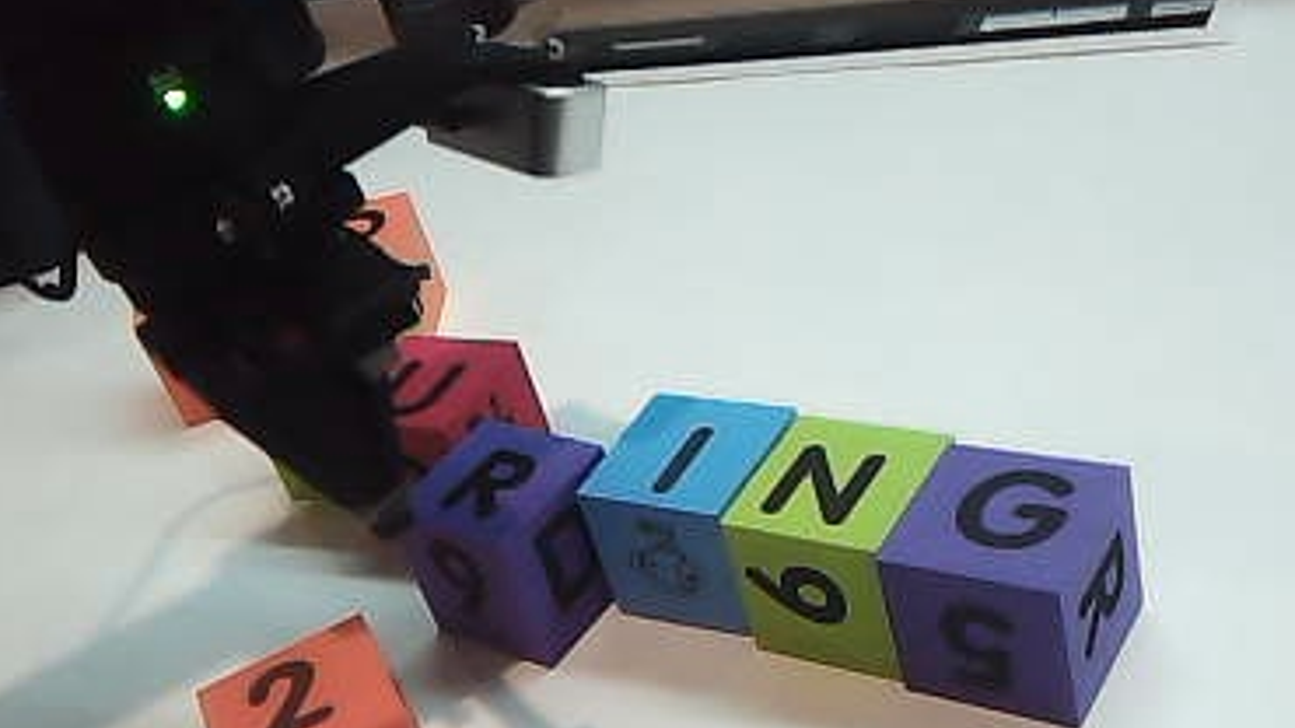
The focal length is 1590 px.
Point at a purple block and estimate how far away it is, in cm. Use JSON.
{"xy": [1009, 565], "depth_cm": 39.5}
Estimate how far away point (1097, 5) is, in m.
0.728
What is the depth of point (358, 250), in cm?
37.2
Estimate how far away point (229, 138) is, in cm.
36.5
